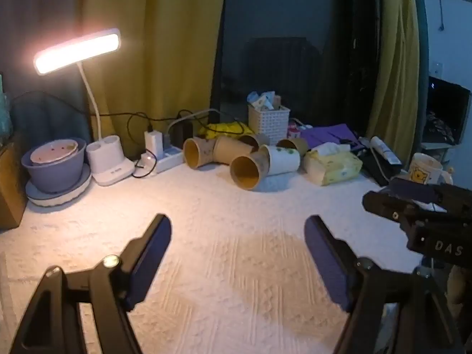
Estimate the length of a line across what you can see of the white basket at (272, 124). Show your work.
Real span: about 11.7 cm
Edge pixels: (248, 124), (287, 125)
Span in the image = sqrt((287 - 248)^2 + (125 - 124)^2) = 39 px
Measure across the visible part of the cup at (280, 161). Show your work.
Real span: about 5.8 cm
Edge pixels: (278, 147), (283, 172)
Span in the image = sqrt((283 - 278)^2 + (172 - 147)^2) = 25 px
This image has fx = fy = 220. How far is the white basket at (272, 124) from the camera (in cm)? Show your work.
Distance = focal length * real span / span in the image = 220 * 11.7 / 39 = 66.0 cm
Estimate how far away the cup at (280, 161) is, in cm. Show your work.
Distance = focal length * real span / span in the image = 220 * 5.8 / 25 = 51.0 cm
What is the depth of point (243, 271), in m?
0.269
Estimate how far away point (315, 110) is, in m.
1.135
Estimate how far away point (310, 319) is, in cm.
19.9
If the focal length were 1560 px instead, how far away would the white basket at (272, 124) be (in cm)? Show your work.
Distance = focal length * real span / span in the image = 1560 * 11.7 / 39 = 468.0 cm
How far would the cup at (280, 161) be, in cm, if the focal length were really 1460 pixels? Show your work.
Distance = focal length * real span / span in the image = 1460 * 5.8 / 25 = 338.7 cm
